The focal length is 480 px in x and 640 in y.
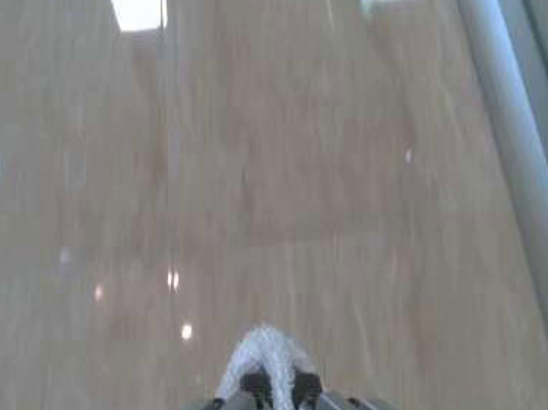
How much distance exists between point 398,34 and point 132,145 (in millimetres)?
247

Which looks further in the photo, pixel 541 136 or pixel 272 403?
pixel 541 136

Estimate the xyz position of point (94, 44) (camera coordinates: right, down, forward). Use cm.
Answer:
(-16.1, -10.8, 42.3)

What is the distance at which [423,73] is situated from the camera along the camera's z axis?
42.6 cm

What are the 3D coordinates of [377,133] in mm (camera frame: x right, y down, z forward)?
(87, -45, 404)

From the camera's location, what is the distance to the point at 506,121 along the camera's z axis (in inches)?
15.87

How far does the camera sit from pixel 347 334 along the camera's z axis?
1.137ft

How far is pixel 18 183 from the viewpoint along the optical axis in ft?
1.233

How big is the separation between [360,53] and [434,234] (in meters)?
0.139

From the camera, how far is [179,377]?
0.331m

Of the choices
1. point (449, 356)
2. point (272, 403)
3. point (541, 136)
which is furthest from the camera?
point (541, 136)

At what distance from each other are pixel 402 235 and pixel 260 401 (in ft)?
0.730

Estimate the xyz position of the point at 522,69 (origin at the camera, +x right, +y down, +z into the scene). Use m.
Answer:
(0.211, -0.086, 0.416)

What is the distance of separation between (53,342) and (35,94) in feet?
0.553

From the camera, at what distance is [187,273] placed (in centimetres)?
35.7

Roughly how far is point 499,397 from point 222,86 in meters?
0.281

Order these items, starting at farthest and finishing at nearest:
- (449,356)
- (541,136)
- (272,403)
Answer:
(541,136), (449,356), (272,403)

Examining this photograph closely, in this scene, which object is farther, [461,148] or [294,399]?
[461,148]

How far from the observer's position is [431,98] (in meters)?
0.418

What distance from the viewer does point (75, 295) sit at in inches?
13.68

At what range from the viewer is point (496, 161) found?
1.312 ft

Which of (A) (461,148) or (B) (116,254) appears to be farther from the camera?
(A) (461,148)

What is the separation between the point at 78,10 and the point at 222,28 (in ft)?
0.442
